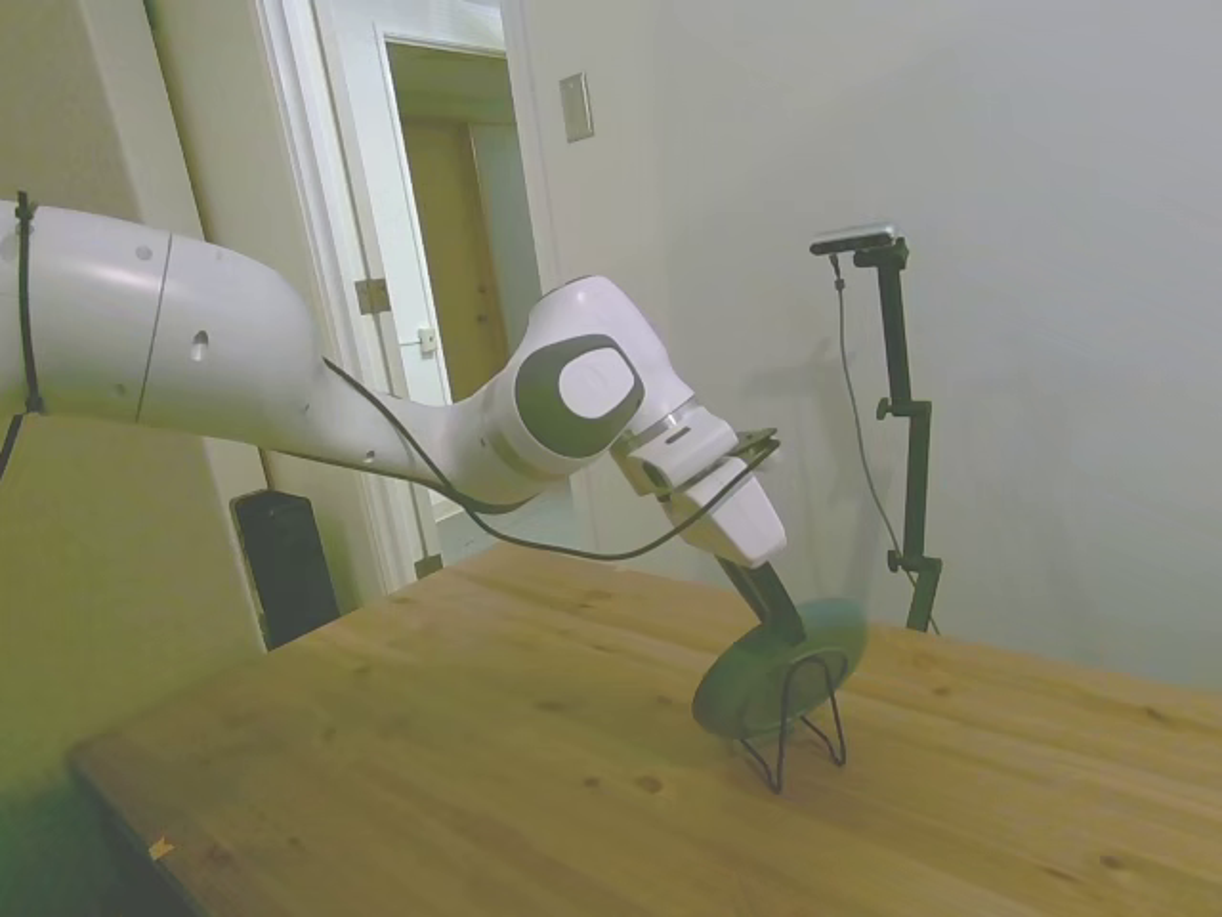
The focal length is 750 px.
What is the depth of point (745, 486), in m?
0.544
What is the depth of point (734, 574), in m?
0.662
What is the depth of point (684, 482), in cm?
55.0
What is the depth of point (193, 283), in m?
0.390
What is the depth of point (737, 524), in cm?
54.0
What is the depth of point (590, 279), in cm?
59.2
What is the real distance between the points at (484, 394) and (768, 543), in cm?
23.7
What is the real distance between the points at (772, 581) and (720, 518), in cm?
10.3
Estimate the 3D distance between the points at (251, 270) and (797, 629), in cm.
47.6
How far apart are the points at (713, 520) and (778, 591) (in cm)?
11.3
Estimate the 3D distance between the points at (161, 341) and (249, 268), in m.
0.065
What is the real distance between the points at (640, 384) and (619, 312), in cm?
6.7
